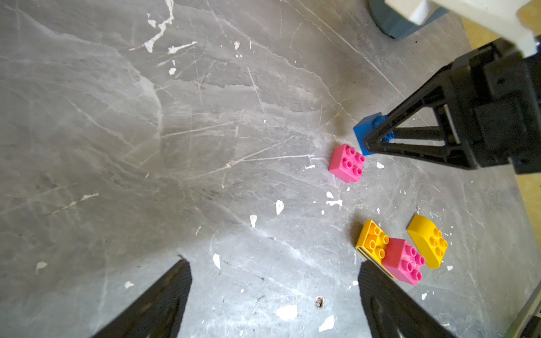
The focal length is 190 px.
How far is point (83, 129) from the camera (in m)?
0.14
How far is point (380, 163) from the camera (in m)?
0.27
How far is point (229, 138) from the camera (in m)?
0.18
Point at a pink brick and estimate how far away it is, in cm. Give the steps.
Position in the image: (348, 161)
Endpoints: (333, 154), (362, 173)
Size in the image = sqrt((362 - 333)^2 + (173 - 154)^2) = 35 px
Physical size ≈ 3.8 cm
Depth = focal length * physical size / size in the image = 190 * 3.8 / 35 = 20.6 cm
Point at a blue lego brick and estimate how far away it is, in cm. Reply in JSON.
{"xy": [370, 122], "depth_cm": 19.7}
